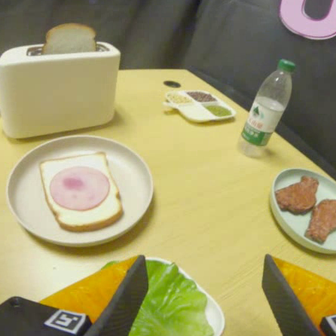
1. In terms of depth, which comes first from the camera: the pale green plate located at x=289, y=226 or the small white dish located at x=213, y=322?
the small white dish
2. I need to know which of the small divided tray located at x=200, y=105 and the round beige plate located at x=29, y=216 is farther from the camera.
the small divided tray
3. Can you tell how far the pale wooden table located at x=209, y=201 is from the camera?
about 38.1 cm
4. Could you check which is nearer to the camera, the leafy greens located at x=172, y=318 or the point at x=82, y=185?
the leafy greens located at x=172, y=318
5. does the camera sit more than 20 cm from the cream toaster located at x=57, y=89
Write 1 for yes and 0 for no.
1
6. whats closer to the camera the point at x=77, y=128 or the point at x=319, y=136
the point at x=77, y=128
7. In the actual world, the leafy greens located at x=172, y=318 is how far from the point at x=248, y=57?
about 81.2 cm
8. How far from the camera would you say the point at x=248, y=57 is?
about 70.3 cm
